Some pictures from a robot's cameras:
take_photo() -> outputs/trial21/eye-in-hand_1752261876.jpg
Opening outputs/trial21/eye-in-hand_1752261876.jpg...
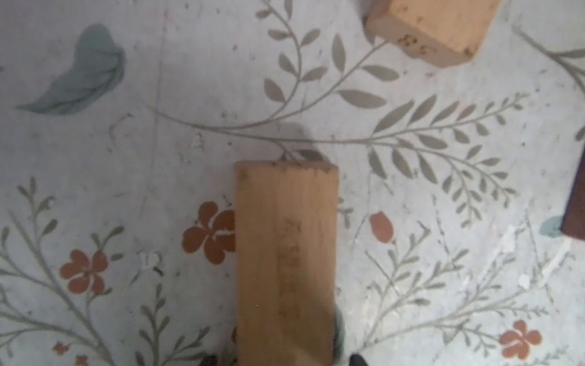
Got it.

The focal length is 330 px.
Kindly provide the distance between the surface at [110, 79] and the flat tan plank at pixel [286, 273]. 0.063 m
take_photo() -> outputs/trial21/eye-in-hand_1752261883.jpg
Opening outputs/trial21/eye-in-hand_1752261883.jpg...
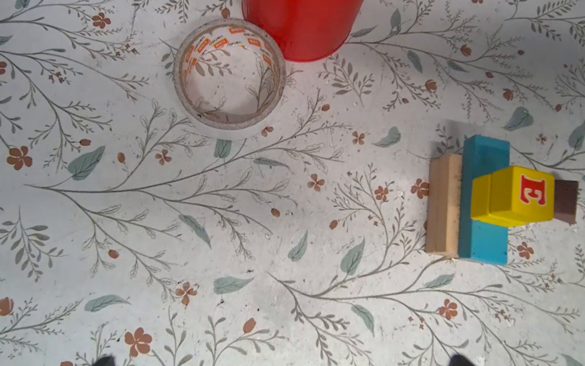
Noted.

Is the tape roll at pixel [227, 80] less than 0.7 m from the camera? yes
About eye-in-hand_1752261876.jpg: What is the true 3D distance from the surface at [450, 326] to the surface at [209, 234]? 0.081 m
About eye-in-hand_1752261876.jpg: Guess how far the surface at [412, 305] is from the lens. 0.103 m
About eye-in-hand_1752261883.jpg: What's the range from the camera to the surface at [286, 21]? 0.256 m
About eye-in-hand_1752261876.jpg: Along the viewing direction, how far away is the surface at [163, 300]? 0.092 m
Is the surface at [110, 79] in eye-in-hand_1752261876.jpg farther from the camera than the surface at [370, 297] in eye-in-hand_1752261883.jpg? no
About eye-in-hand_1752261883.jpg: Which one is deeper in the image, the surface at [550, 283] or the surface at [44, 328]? the surface at [550, 283]
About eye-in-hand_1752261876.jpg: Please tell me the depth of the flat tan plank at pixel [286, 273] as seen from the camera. 0.080 m
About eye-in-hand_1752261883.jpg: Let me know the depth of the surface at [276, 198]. 0.276 m
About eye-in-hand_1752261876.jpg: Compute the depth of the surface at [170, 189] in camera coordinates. 0.087 m
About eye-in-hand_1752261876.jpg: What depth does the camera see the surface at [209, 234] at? 0.091 m
